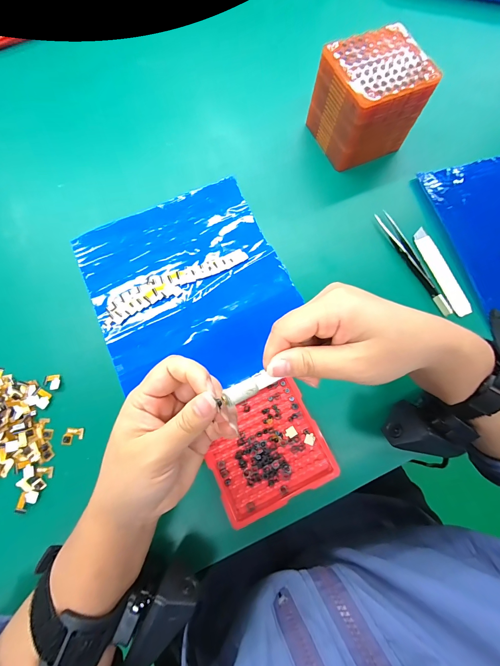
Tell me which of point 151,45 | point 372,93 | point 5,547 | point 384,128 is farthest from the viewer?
point 151,45

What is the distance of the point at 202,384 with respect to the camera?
0.174m

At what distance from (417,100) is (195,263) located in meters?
0.274

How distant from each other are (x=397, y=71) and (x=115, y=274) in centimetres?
34.1

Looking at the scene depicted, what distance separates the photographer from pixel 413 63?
0.281 meters

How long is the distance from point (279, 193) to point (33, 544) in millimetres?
406

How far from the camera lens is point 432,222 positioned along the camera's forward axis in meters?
0.320

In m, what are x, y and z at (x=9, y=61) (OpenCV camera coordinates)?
(-0.331, -0.374, 0.401)

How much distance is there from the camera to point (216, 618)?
28.4 cm

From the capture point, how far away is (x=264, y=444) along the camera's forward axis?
260mm

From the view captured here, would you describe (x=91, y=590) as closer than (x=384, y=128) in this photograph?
Yes

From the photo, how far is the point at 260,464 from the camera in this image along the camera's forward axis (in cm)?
25.4

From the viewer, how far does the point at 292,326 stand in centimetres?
17.9

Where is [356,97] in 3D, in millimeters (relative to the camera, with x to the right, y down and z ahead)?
(99, -221, 273)

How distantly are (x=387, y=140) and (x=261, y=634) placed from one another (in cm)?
46.9

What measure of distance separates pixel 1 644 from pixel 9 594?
6.5 cm

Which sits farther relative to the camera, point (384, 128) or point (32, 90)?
point (32, 90)

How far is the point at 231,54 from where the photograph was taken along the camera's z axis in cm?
46.2

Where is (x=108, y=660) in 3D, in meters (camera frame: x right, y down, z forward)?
(-0.097, 0.225, 0.200)

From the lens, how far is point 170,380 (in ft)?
0.608

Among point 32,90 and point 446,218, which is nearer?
point 446,218

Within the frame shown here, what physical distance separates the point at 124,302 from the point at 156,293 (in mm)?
33

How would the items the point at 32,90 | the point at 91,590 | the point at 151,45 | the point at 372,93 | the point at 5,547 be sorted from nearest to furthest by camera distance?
the point at 91,590 → the point at 5,547 → the point at 372,93 → the point at 32,90 → the point at 151,45
